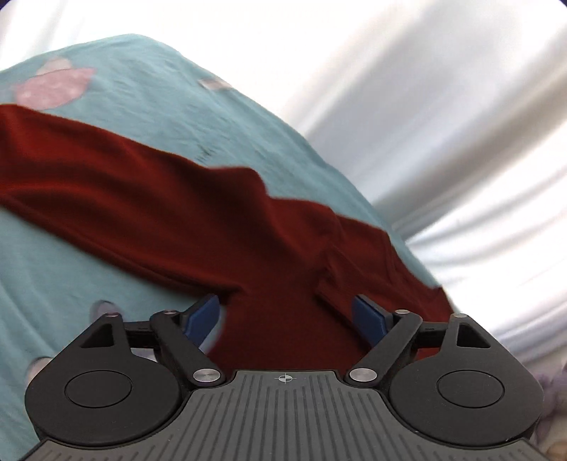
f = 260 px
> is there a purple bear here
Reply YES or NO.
NO
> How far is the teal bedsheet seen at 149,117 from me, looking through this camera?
about 10.4 inches
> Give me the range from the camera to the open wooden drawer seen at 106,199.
I don't see any open wooden drawer in this image.
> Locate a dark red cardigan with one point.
184,213
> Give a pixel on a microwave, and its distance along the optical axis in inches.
I don't see the microwave anywhere in the frame.
